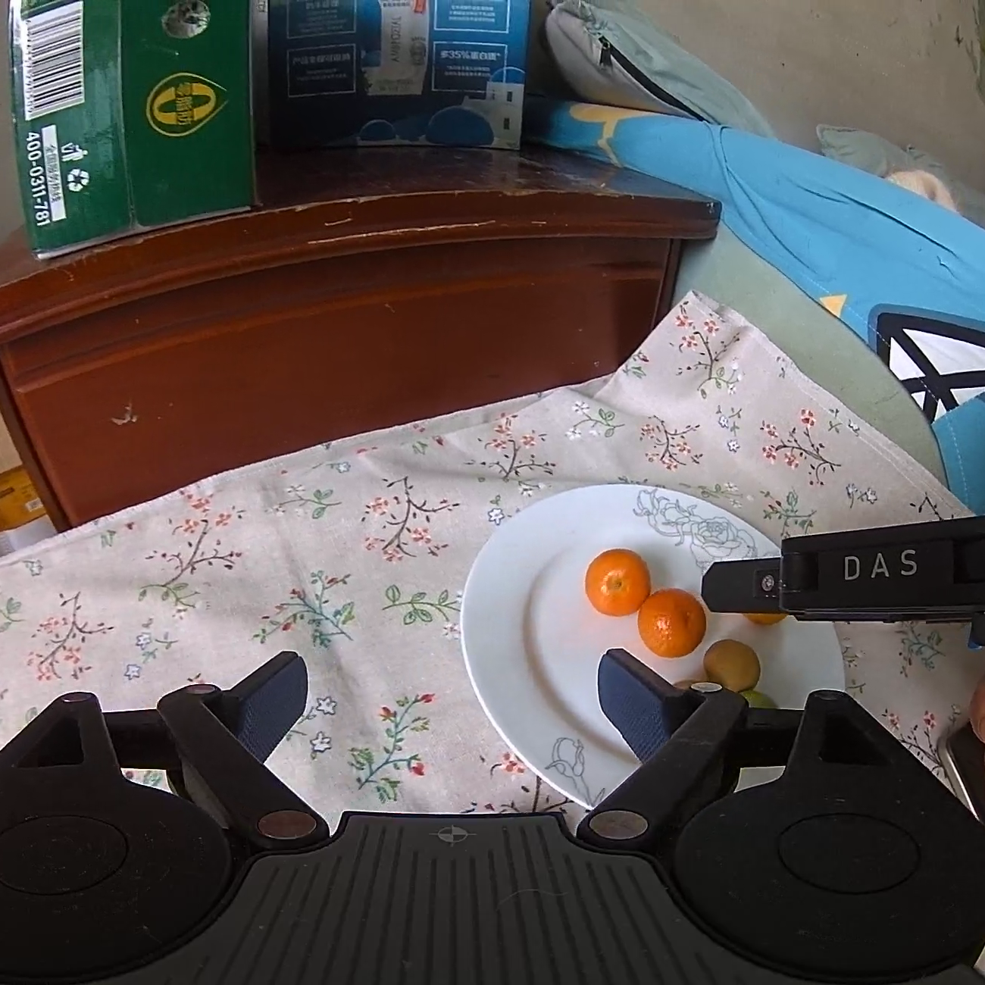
How wide do my fingers need to spread to hold the small orange at (619, 580)? In centimeters, please. -> 3.3 centimetres.
Find the depth of the small orange at (619, 580). In centimeters, please. -> 26.8 centimetres.
